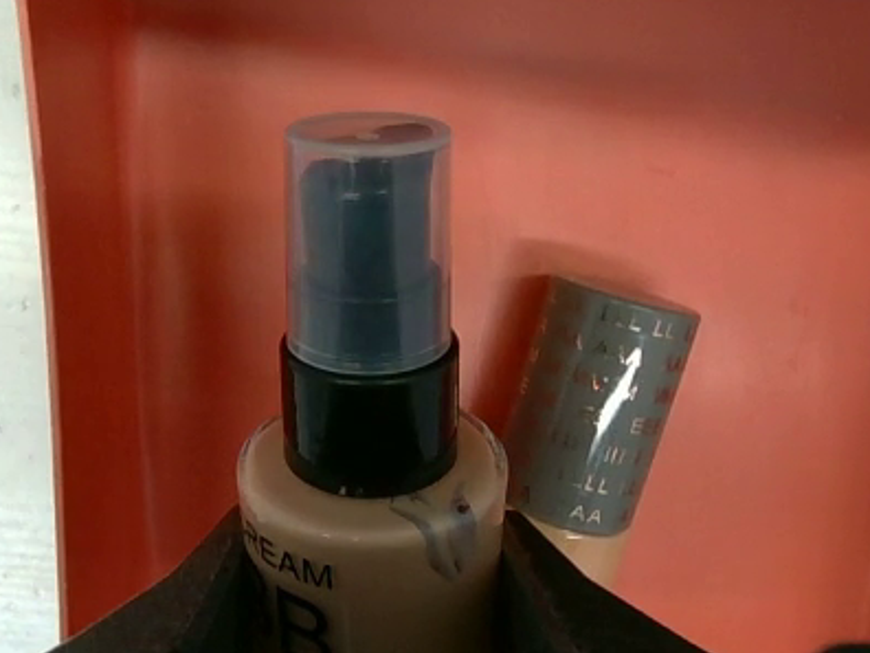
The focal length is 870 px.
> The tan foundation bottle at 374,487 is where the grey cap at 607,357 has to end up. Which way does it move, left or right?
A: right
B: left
B
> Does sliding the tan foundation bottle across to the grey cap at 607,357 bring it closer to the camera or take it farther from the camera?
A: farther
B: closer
A
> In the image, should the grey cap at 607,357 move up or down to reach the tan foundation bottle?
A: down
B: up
A
